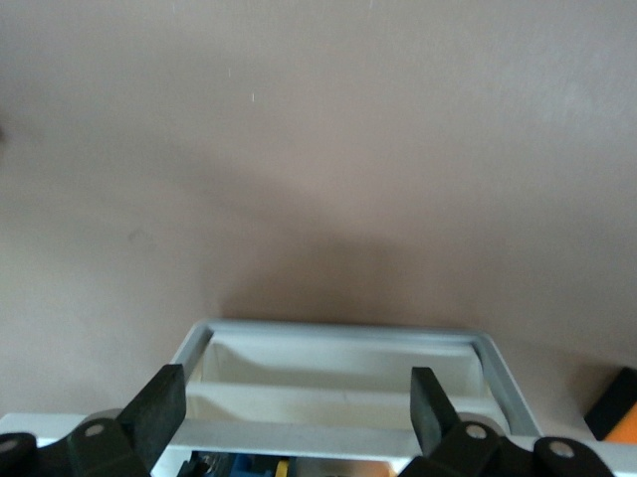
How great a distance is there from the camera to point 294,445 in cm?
19.3

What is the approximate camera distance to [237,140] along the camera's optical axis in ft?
1.045

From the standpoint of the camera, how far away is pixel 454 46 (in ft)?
0.897

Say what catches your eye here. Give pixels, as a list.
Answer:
- yellow-capped push button (282, 467)

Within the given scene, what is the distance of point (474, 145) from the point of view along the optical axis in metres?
0.299

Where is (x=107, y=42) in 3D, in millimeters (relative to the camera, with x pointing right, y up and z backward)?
(-167, 157, -299)

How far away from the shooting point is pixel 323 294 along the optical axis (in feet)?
1.210

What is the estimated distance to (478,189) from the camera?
0.312 m

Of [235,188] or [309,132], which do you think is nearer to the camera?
[309,132]

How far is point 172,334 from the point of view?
1.345 ft

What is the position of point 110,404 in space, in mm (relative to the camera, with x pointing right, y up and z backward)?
(-256, -198, -465)

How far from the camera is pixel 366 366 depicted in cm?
36.8

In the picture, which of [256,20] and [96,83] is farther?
[96,83]

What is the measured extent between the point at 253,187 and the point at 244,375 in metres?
0.185

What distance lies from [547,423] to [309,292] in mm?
289

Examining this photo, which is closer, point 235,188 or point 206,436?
point 206,436

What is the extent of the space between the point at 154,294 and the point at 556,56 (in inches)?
15.83

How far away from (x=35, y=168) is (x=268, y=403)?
0.298 m
